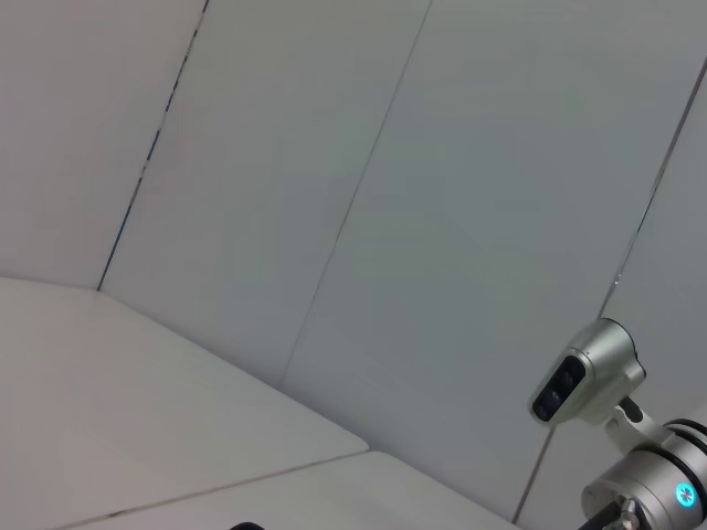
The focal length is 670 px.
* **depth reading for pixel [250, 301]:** 104.6 centimeters
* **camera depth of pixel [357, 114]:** 101.1 centimeters
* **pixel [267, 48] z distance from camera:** 109.3 centimeters
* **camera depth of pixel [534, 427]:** 84.9 centimeters
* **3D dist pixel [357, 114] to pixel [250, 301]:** 33.1 centimeters
